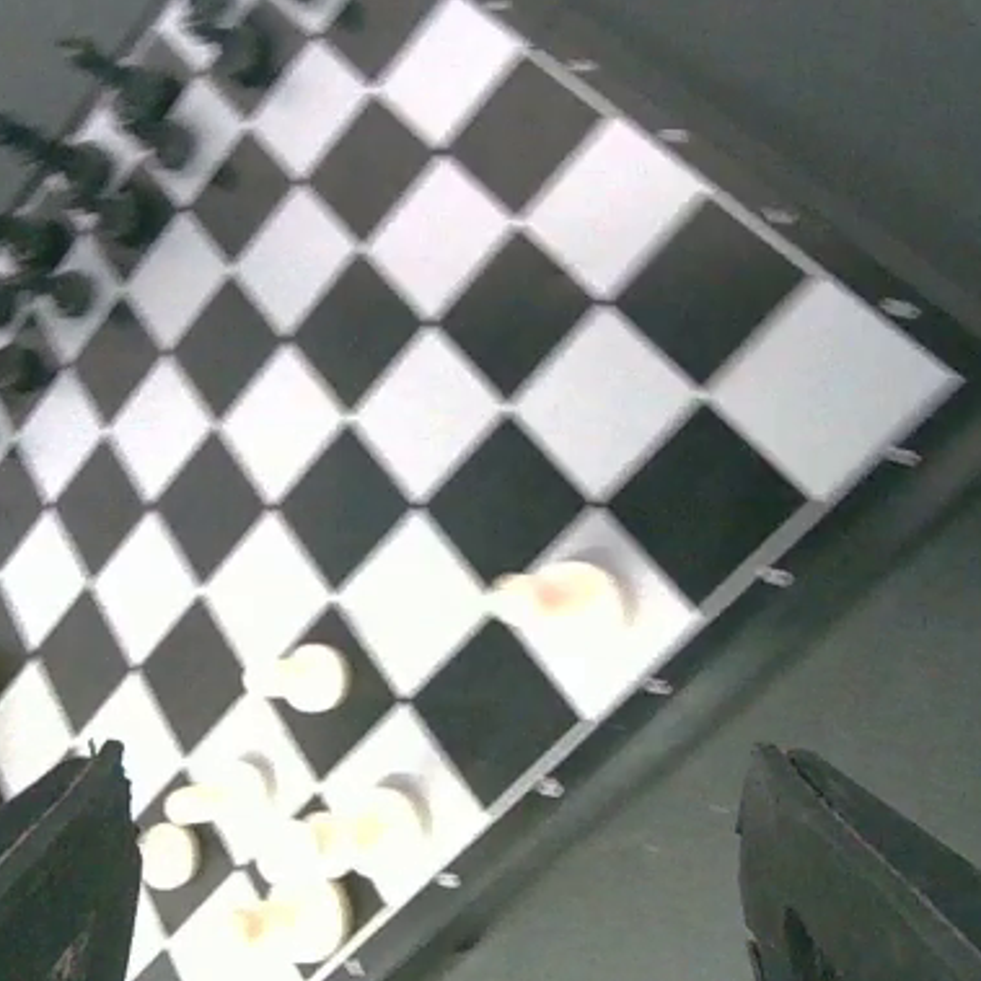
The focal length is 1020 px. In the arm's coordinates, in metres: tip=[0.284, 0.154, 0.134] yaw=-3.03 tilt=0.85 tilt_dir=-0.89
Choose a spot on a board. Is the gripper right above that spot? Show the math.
Board: at (467, 314)
Going straight down, the gripper lands at: (753, 751)
Offset right in the picture ≈ -0.059 m
Offset up in the picture ≈ 0.099 m
Picture right, in the arm's axes = (cos(yaw), sin(yaw)) = (cos(-3.03), sin(-3.03)) = (-0.994, -0.111)
Picture up, in the arm's axes = (-sin(yaw), cos(yaw)) = (0.111, -0.994)
Move = offset right * picture right + offset up * picture up = -0.059 * (-0.994, -0.111) + 0.099 * (0.111, -0.994) = (0.070, -0.092) m
Target = tip + move = (0.284, 0.154) + (0.070, -0.092) = (0.354, 0.062) m
Length of the move = sqrt(0.070^2 + (-0.092)^2) = 0.116 m
Lined up (within 0.02 m)? 0.116 >= 0.02, so no
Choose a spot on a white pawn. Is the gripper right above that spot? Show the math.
White pawn: at (311, 676)
Going straight down, the gripper lands at: (753, 751)
Offset right in the picture ≈ -0.103 m
Offset up in the picture ≈ 0.015 m
Picture right, in the arm's axes = (cos(yaw), sin(yaw)) = (cos(-3.03), sin(-3.03)) = (-0.994, -0.111)
Picture up, in the arm's axes = (-sin(yaw), cos(yaw)) = (0.111, -0.994)
Move = offset right * picture right + offset up * picture up = -0.103 * (-0.994, -0.111) + 0.015 * (0.111, -0.994) = (0.104, -0.003) m
Target = tip + move = (0.284, 0.154) + (0.104, -0.003) = (0.388, 0.151) m
Length of the move = sqrt(0.104^2 + (-0.003)^2) = 0.104 m
Lined up (within 0.02 m)? 0.104 >= 0.02, so no
